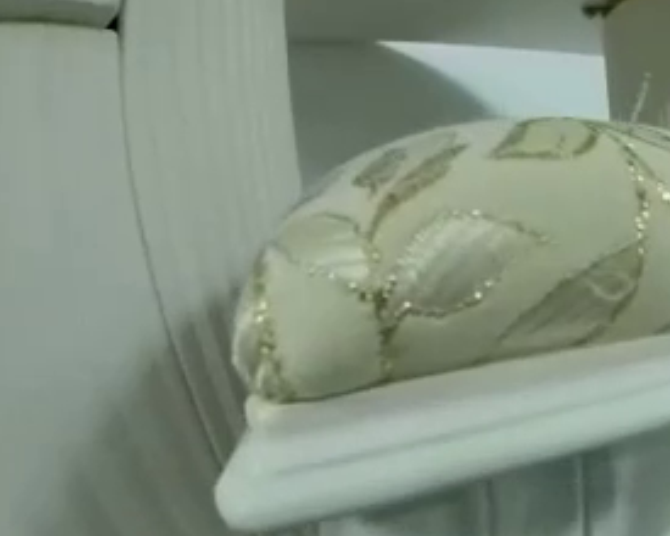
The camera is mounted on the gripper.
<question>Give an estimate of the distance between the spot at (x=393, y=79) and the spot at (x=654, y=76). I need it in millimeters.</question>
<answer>380 mm</answer>
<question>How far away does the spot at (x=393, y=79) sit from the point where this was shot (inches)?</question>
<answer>24.0 in</answer>
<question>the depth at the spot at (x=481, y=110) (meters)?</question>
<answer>0.631 m</answer>
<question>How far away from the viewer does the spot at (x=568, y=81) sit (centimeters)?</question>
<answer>65.8 cm</answer>
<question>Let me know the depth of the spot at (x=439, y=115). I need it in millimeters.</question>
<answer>621 mm</answer>
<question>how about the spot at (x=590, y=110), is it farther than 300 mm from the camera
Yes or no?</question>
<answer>yes</answer>
